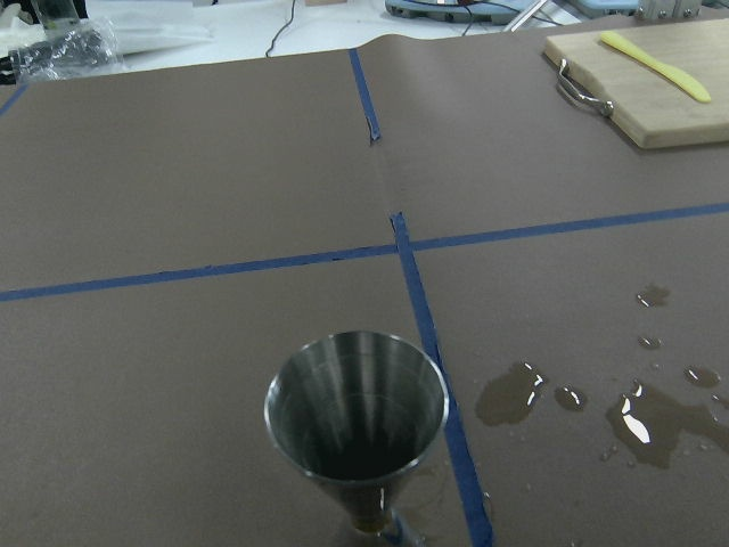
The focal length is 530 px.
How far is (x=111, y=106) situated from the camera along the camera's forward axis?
1.884 feet

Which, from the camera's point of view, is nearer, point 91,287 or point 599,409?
point 599,409

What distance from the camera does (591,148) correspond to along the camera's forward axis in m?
0.44

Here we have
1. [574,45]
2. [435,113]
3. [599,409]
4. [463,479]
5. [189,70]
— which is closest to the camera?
[463,479]

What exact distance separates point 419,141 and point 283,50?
2.012ft

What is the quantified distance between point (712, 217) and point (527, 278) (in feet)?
0.48

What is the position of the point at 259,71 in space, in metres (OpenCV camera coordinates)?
(-0.124, -0.241, 0.621)

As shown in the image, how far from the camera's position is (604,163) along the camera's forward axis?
424 mm

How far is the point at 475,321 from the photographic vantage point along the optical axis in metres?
0.31

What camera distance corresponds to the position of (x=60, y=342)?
320mm

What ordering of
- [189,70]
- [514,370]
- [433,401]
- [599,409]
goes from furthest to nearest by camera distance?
[189,70] → [514,370] → [599,409] → [433,401]

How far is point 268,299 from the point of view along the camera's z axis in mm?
335

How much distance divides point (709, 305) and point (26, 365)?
39.8cm

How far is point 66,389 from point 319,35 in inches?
35.50

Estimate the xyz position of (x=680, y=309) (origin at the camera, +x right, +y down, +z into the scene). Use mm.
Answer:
(182, 19, 305)

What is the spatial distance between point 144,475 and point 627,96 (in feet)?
1.57

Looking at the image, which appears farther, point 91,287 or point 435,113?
point 435,113

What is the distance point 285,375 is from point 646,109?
0.43m

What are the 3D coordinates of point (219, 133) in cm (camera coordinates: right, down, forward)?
(-14.0, -13.7, 50.9)

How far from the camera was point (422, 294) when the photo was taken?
1.082 feet

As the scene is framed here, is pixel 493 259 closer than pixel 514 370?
No

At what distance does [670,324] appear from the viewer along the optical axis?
0.30 metres

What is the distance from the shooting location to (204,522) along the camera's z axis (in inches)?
9.21
